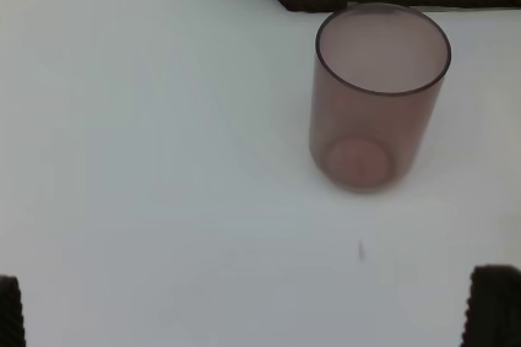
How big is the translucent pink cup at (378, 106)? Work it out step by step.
Actual size ≈ 10.5 cm
Opposite edges: (373, 189), (386, 4)
Size in the image = sqrt((386 - 373)^2 + (189 - 4)^2) = 185 px
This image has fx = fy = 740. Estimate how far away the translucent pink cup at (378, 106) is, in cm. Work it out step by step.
Depth = focal length * actual size / size in the image = 740 * 10.5 / 185 = 42.0 cm
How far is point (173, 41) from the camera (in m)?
0.52
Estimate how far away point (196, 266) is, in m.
0.41
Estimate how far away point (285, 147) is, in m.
0.46
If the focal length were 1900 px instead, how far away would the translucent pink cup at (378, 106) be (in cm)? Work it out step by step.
Depth = focal length * actual size / size in the image = 1900 * 10.5 / 185 = 107.8 cm
